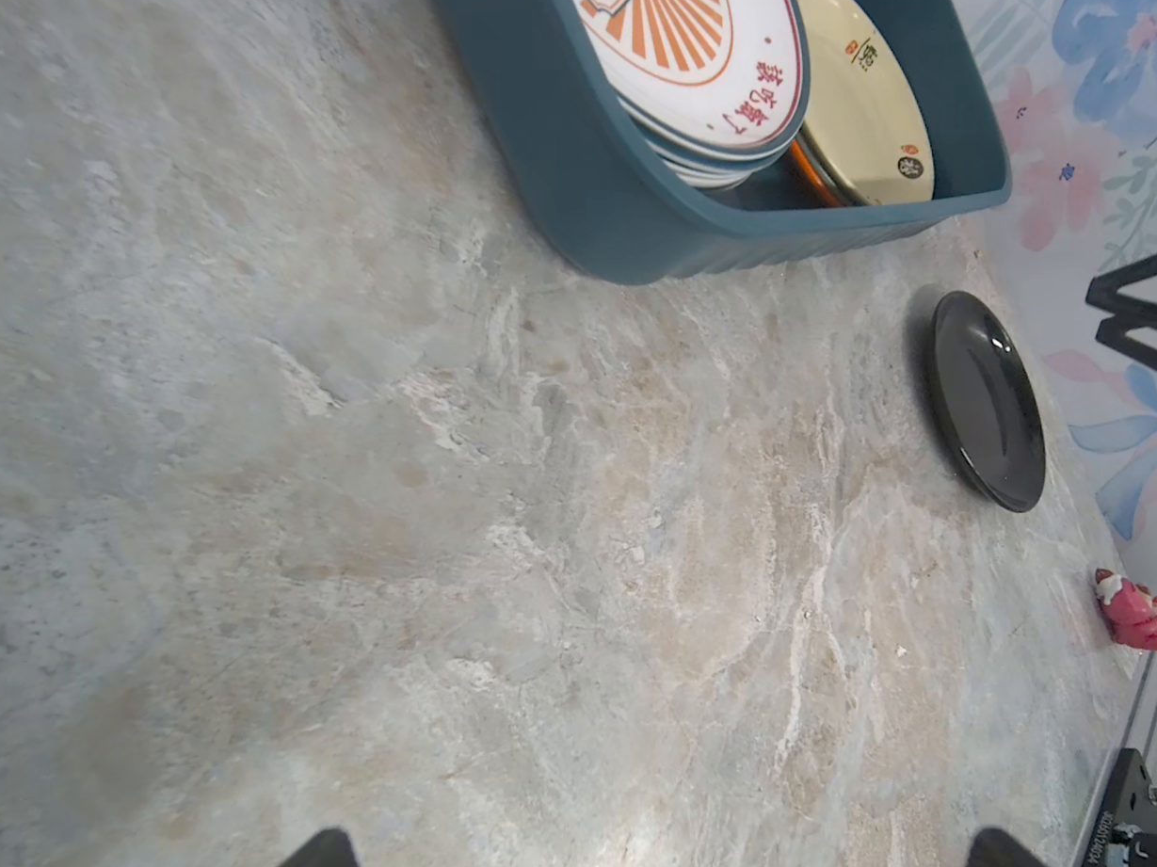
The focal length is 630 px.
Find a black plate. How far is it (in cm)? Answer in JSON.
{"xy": [980, 387], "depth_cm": 44.9}
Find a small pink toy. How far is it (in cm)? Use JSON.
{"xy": [1131, 607], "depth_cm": 50.0}
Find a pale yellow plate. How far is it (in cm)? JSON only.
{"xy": [867, 128], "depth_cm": 40.5}
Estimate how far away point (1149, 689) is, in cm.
54.9
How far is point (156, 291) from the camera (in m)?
0.164
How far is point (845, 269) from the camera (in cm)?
38.7
